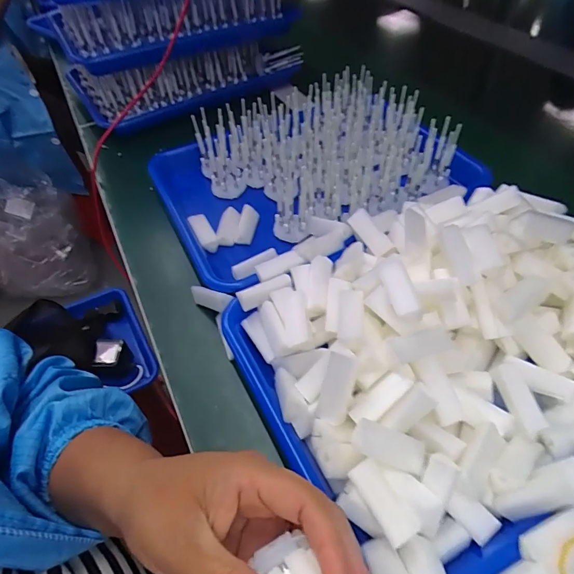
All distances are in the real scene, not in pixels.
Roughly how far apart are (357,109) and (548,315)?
33.5 centimetres

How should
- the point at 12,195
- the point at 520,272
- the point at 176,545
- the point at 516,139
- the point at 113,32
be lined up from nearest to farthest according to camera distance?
the point at 176,545, the point at 520,272, the point at 113,32, the point at 12,195, the point at 516,139

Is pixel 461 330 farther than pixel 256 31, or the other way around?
pixel 256 31

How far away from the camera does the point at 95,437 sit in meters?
0.278

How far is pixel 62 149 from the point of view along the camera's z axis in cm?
110.1

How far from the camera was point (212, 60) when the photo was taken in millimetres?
587

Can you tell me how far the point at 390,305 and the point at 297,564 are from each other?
0.161 metres

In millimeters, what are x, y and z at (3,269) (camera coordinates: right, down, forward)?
(-826, -51, 1177)

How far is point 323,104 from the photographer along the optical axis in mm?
513

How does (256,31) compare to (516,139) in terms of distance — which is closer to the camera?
(256,31)

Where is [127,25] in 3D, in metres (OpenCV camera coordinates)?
(-0.200, -0.329, 0.508)

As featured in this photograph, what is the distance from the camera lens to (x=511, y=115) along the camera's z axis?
49.92 inches

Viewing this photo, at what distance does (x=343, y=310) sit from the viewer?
300mm

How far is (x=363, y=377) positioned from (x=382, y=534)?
93 mm

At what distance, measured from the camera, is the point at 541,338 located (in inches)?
12.26

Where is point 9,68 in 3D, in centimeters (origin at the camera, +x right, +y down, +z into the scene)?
(-67.4, -52.9, 98.1)

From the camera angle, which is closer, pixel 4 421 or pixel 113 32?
pixel 4 421

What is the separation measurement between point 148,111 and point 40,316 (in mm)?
386

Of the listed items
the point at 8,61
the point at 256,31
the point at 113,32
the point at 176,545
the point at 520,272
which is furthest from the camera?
the point at 8,61

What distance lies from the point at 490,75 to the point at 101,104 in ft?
3.223

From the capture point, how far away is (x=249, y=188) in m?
0.482

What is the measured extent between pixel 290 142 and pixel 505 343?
340mm

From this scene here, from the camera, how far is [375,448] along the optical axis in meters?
0.254
